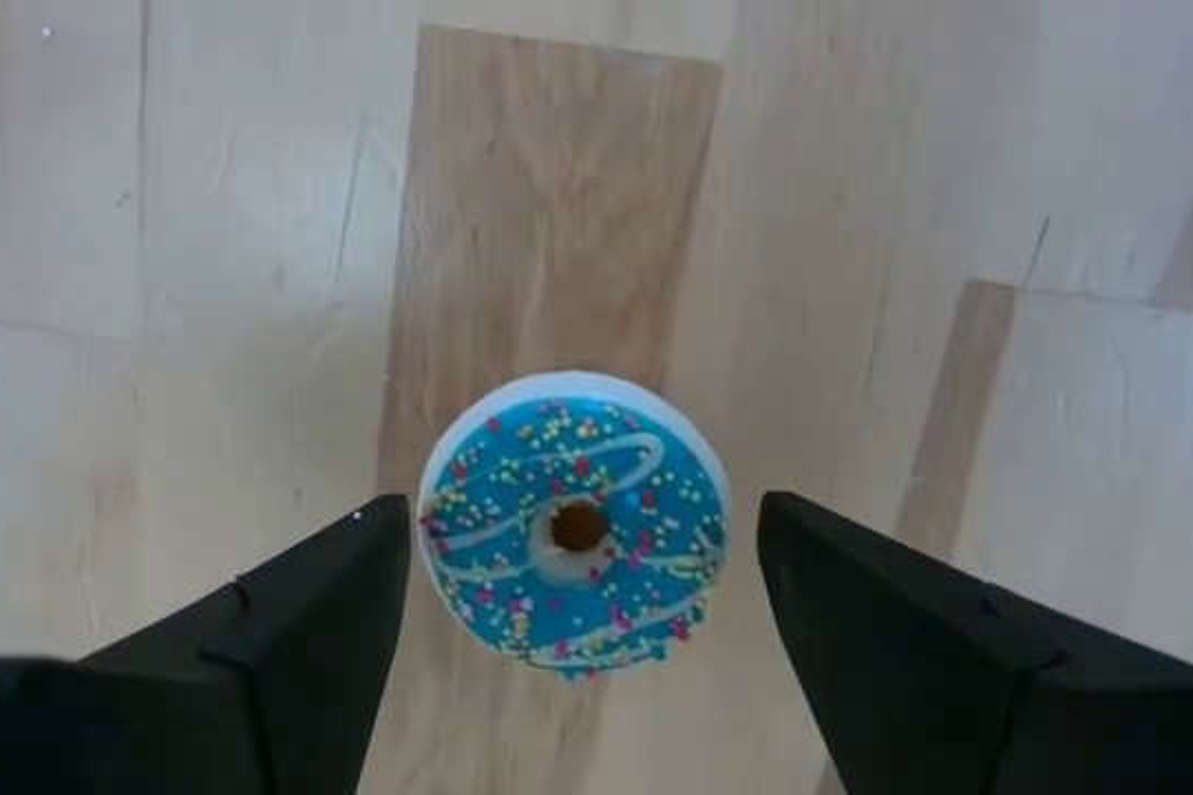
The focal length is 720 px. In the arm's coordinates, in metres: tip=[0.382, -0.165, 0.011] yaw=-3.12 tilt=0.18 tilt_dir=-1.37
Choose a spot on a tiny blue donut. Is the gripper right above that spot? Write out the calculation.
Tiny blue donut: pixel (575, 493)
Going straight down, the gripper lands at: (590, 530)
Error right in the picture ≈ -0.002 m
Error up in the picture ≈ 0.007 m
Picture right, in the arm's axes = (cos(yaw), sin(yaw)) = (cos(-3.12), sin(-3.12)) = (-1.000, -0.022)
Picture up, in the arm's axes = (-sin(yaw), cos(yaw)) = (0.022, -1.000)
Move = error right × picture right + error up × picture up = -0.002 × (-1.000, -0.022) + 0.007 × (0.022, -1.000) = (0.002, -0.007) m
New position = tip + move = (0.382, -0.165) + (0.002, -0.007) = (0.384, -0.172) m
Distance to move = √(0.002² + (-0.007)²) = 0.007 m
Lined up (within 0.02 m)? 0.007 < 0.02, so yes
